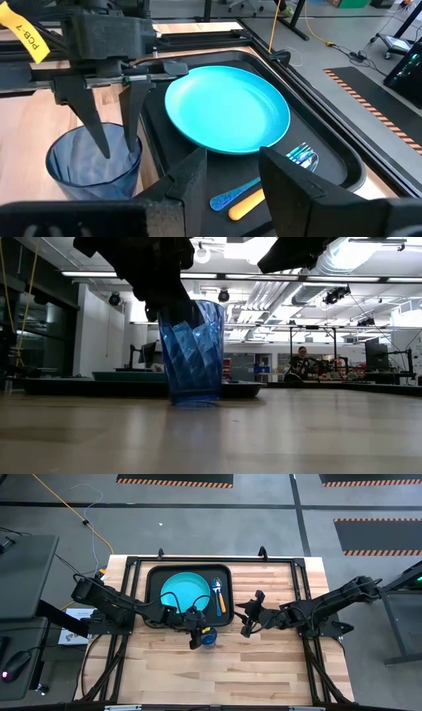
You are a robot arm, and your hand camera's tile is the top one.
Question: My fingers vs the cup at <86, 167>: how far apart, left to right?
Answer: Left 15.6 cm.

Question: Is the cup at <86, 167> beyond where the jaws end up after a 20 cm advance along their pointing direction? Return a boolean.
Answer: False

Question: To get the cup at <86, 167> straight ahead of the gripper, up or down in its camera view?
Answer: Down.

